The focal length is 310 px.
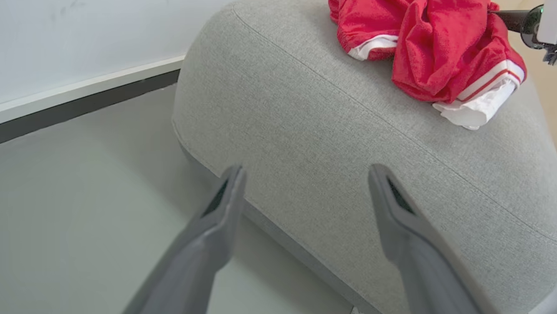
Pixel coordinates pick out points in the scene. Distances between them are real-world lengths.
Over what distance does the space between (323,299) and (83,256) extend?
366 millimetres

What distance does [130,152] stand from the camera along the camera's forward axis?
1.906ft

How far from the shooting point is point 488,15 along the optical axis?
0.975ft

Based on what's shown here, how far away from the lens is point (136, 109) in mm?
660

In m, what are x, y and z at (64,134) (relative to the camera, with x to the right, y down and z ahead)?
(-0.381, -0.041, 0.557)

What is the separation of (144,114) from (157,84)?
0.086m

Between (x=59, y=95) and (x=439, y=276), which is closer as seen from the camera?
(x=439, y=276)

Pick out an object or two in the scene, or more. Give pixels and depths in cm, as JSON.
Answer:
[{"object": "red clothing", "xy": [436, 30], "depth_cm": 29.6}, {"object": "small white cloth", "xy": [471, 109], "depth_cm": 30.2}, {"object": "grey seat", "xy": [338, 117], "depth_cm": 34.0}]

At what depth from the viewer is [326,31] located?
1.247ft

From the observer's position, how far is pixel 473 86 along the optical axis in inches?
11.86

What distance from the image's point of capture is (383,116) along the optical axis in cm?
33.2

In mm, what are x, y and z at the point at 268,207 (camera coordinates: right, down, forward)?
(-14, 72, 435)

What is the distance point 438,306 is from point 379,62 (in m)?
0.350

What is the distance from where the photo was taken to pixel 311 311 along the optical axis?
484mm

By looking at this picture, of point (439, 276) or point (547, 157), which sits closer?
point (439, 276)

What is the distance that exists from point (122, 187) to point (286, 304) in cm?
33.4

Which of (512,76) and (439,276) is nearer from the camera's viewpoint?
(439,276)

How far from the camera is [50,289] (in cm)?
39.3
